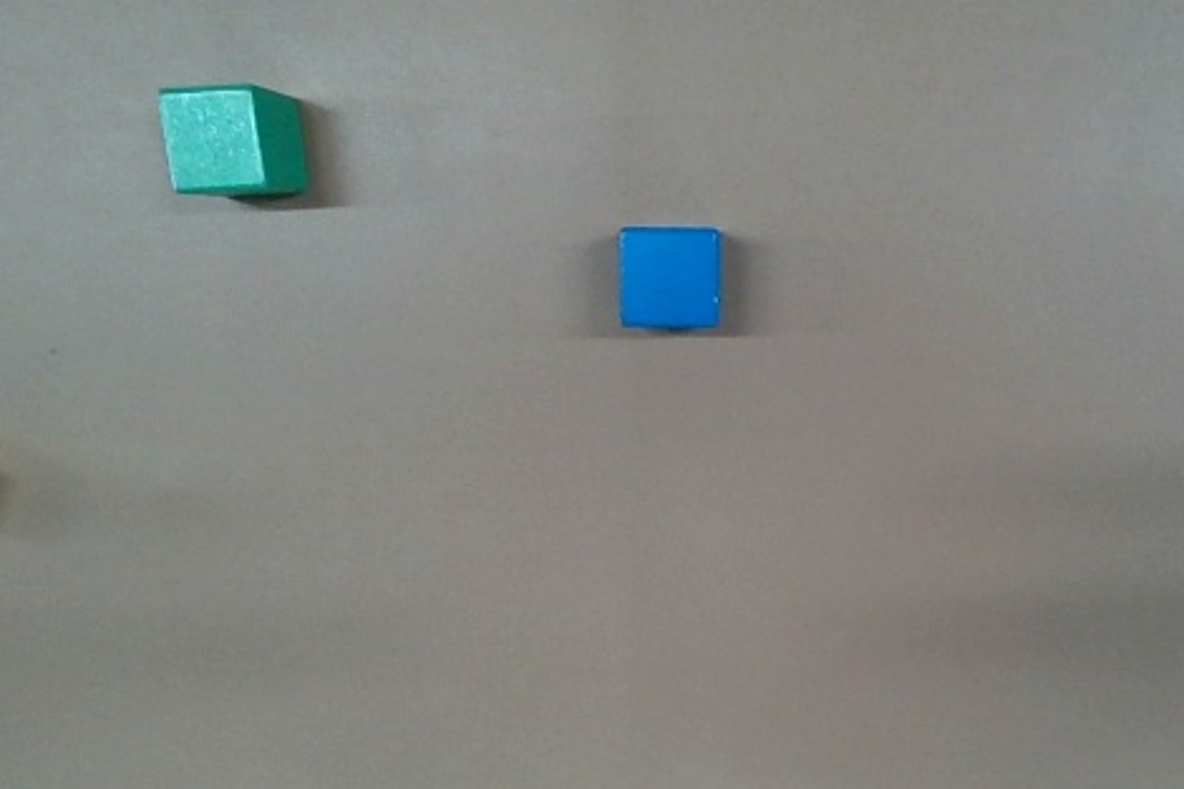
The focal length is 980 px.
Across the image, toward the green cube located at column 235, row 137, which way does the blue cube located at column 666, row 263 need to go? Left or right? left
Does the blue cube located at column 666, row 263 measure under 7 cm across? (Y/N) Y
On screen, relative to the green cube located at column 235, row 137, is the blue cube located at column 666, row 263 up or down? down
